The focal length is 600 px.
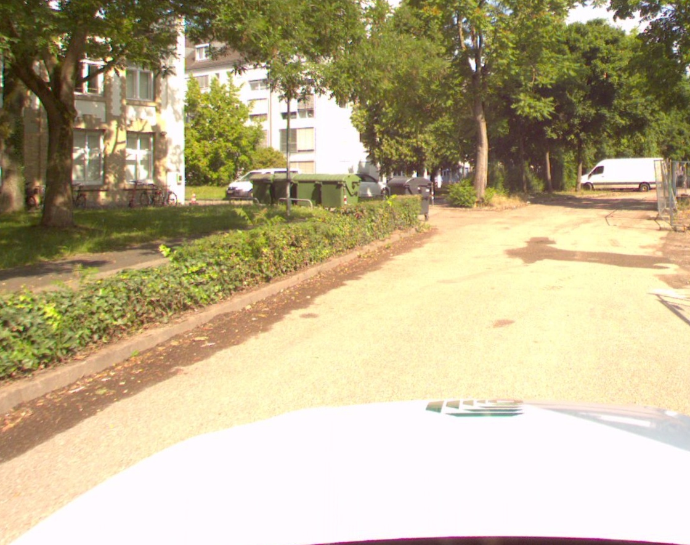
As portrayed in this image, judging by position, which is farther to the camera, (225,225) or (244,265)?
(225,225)

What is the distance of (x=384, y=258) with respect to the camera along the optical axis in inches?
452

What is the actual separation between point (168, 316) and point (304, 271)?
120 inches

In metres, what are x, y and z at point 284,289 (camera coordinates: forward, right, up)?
(8.17, -0.70, -0.19)

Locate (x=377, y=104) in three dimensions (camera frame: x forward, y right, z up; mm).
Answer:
(13831, 804, 3885)

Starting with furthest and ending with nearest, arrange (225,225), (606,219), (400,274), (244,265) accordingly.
(606,219)
(225,225)
(400,274)
(244,265)

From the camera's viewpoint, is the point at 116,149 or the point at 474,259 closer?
the point at 474,259

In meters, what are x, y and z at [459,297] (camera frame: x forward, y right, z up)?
(7.93, 1.56, -0.33)

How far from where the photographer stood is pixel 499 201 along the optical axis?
25109mm

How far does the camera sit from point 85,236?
44.7 ft

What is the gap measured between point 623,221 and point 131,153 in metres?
21.3

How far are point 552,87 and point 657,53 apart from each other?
4573mm

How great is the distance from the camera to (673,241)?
1359 centimetres

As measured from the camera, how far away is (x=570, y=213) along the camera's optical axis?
23.6 meters

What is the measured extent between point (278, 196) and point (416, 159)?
1617cm

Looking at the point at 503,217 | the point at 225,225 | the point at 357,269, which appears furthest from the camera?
the point at 503,217

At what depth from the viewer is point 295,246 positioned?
8.91 meters

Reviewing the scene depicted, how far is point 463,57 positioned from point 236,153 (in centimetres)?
2493

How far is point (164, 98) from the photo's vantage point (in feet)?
93.7

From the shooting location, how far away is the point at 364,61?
10.4m

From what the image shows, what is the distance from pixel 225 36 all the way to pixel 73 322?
428 cm

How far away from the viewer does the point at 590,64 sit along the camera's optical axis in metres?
31.1
